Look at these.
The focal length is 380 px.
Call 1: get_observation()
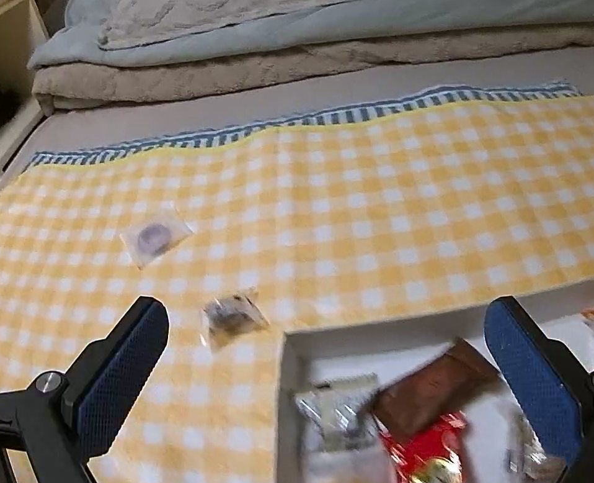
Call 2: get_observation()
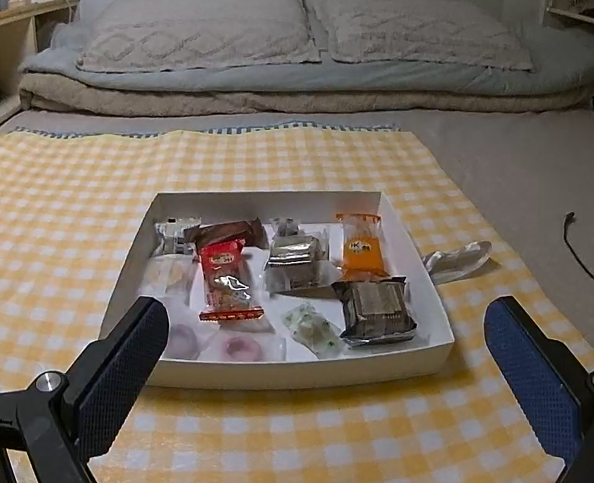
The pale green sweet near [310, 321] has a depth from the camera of 34.9 cm.
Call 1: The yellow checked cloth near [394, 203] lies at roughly 37.5 cm from the camera.
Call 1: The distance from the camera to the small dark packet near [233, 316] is 32.0 cm.
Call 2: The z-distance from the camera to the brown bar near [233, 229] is 47.2 cm.
